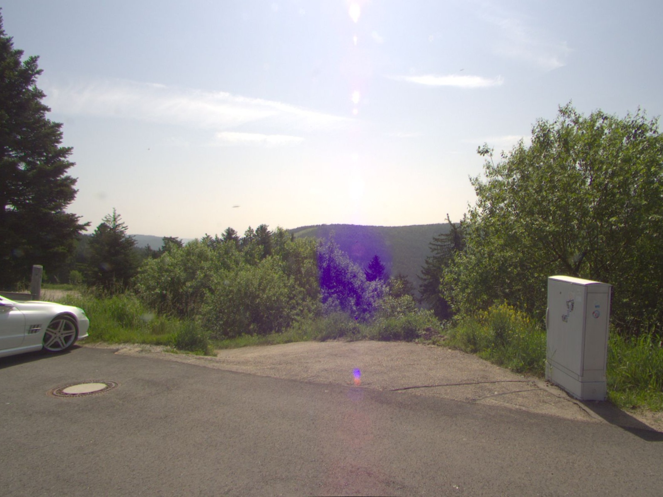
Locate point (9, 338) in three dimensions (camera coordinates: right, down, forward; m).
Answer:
(-4.83, 1.31, 6.37)

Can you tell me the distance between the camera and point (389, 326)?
8375mm

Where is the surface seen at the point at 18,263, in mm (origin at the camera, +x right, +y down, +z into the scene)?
(-13303, 635, 18077)

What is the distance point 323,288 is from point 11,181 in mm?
13287

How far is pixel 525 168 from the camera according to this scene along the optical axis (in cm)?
816

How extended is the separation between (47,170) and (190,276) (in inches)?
334

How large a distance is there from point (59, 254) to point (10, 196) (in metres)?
3.10

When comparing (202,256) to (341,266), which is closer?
(341,266)

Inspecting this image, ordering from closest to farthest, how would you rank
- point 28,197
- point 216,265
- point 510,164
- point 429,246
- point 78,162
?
1. point 510,164
2. point 28,197
3. point 78,162
4. point 216,265
5. point 429,246

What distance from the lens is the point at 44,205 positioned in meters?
17.4

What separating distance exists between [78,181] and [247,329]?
1289 cm

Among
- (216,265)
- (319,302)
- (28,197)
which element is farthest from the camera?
(216,265)

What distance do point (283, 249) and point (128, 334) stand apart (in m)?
10.9

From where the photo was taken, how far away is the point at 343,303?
60.9 feet

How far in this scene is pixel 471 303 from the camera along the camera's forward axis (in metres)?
12.9

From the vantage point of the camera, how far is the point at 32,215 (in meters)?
17.0

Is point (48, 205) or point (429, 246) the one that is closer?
point (48, 205)

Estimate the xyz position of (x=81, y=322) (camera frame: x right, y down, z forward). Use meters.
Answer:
(-4.62, 1.32, 7.75)

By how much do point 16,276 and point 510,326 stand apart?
1903cm

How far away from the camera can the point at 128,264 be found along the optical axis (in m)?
29.7

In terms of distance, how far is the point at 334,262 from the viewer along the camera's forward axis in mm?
19887

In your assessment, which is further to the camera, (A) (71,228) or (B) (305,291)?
(A) (71,228)

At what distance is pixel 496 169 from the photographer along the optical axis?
1205 centimetres
